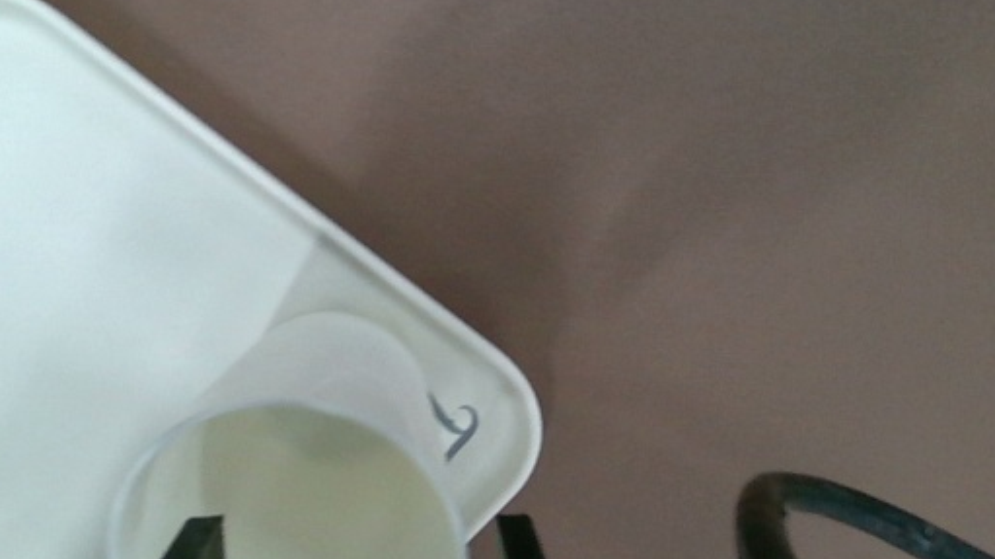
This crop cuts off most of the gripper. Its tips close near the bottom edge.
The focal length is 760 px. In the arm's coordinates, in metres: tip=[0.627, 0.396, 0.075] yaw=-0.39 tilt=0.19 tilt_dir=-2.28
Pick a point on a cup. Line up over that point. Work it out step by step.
Cup: pixel (310, 445)
Where the gripper would land: (385, 392)
Gap right in the picture ≈ -0.023 m
Gap up in the picture ≈ -0.015 m
Picture right, in the arm's axes = (cos(yaw), sin(yaw)) = (cos(-0.39), sin(-0.39)) = (0.925, -0.380)
Picture up, in the arm's axes = (-sin(yaw), cos(yaw)) = (0.380, 0.925)
Move = gap right * picture right + gap up * picture up = -0.023 * (0.925, -0.380) + (-0.015) * (0.380, 0.925) = (-0.027, -0.005) m
Goal = tip + move = (0.627, 0.396) + (-0.027, -0.005) = (0.600, 0.391) m
Distance to move = sqrt((-0.027)^2 + (-0.005)^2) = 0.027 m
Already lined up (within 0.02 m)? 0.027 >= 0.02, so no
